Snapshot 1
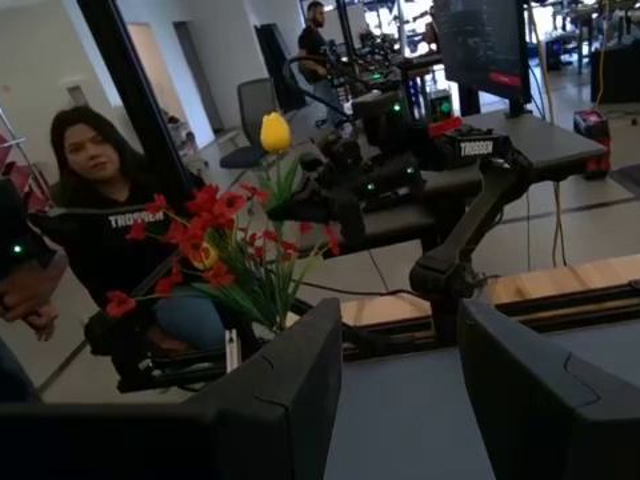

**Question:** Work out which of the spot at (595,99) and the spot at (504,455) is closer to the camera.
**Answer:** The spot at (504,455)

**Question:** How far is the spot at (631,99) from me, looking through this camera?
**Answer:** Roughly 4.21 metres

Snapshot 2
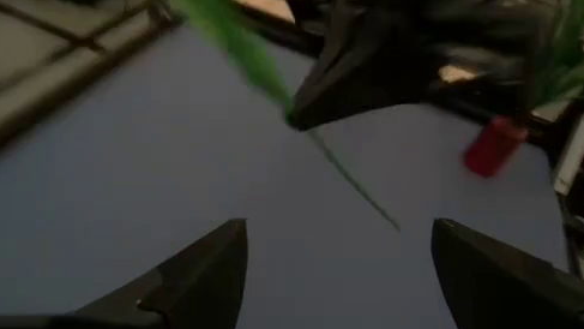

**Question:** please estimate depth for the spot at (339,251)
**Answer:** Roughly 0.46 metres

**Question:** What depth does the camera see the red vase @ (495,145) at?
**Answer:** Roughly 0.57 metres

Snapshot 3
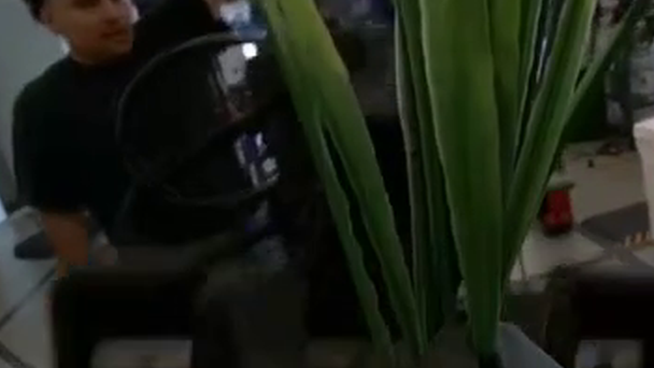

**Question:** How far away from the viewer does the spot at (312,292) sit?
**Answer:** Roughly 0.18 metres

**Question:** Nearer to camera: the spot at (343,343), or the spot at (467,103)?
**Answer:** The spot at (467,103)

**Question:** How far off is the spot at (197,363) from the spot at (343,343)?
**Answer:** Roughly 0.04 metres

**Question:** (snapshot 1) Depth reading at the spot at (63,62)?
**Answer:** Roughly 4.59 metres

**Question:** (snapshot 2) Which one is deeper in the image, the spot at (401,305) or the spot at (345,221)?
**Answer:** The spot at (345,221)

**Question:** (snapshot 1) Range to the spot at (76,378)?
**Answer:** Roughly 2.35 metres

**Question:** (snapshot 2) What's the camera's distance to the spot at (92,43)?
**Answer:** Roughly 1.99 metres

